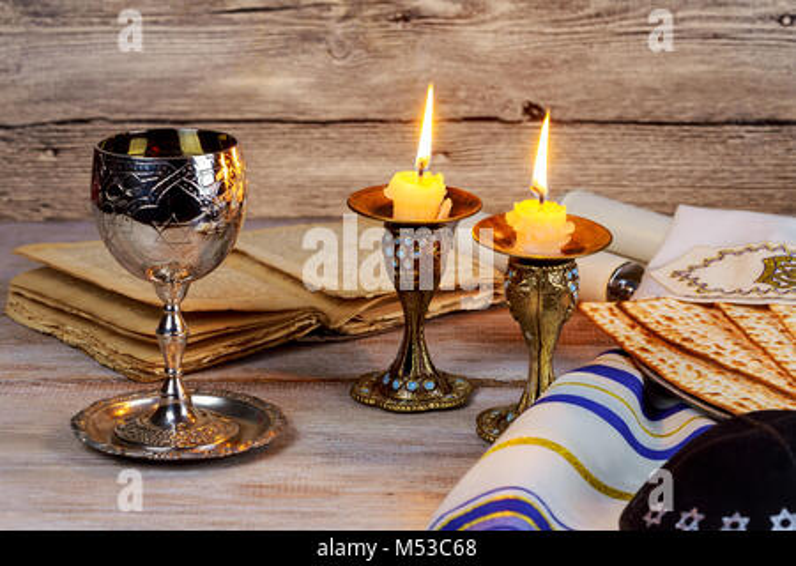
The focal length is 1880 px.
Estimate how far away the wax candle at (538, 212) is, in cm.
87.7
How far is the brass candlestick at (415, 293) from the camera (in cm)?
94.3
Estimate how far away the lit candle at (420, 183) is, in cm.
91.8
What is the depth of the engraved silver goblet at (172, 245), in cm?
88.5
